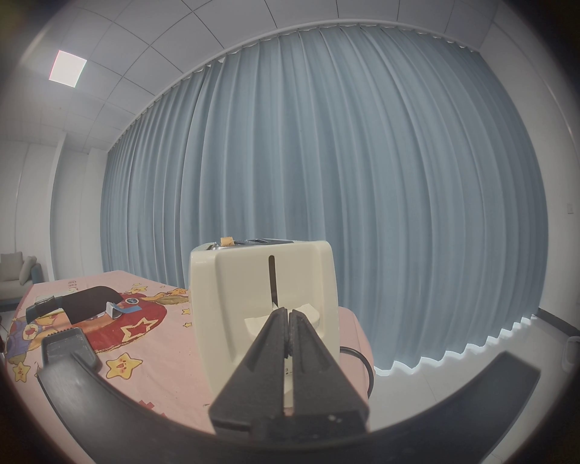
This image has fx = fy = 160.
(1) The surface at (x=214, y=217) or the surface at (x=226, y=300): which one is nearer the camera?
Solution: The surface at (x=226, y=300)
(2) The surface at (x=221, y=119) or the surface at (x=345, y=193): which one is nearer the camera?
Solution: The surface at (x=345, y=193)
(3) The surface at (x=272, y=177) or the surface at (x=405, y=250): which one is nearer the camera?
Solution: The surface at (x=405, y=250)
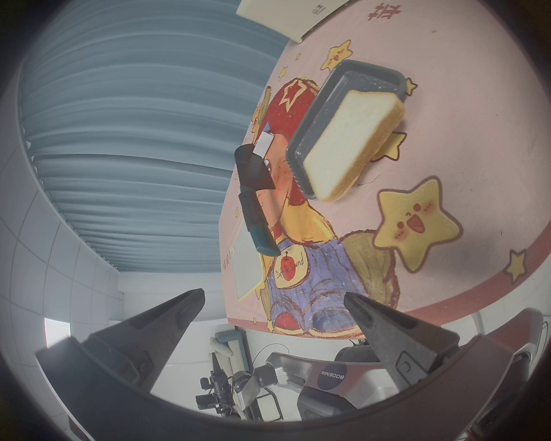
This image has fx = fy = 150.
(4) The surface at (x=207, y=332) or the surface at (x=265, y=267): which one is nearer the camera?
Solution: The surface at (x=265, y=267)
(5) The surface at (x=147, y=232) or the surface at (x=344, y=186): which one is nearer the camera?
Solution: The surface at (x=344, y=186)
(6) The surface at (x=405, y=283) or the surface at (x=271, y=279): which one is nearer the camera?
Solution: The surface at (x=405, y=283)
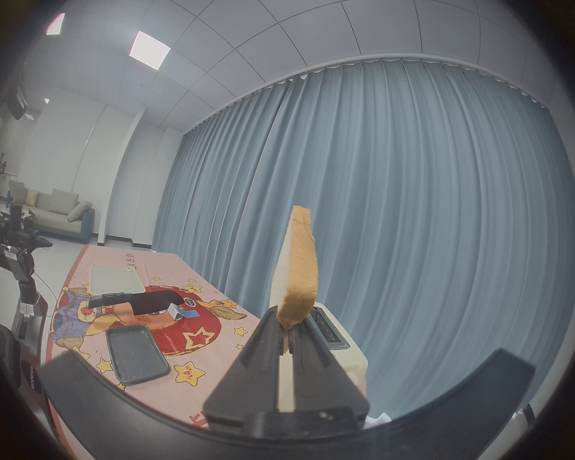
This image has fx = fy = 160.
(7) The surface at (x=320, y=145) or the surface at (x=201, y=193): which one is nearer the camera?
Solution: The surface at (x=320, y=145)
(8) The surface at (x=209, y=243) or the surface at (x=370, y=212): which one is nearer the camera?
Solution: The surface at (x=370, y=212)
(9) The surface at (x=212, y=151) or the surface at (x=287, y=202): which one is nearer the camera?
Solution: The surface at (x=287, y=202)
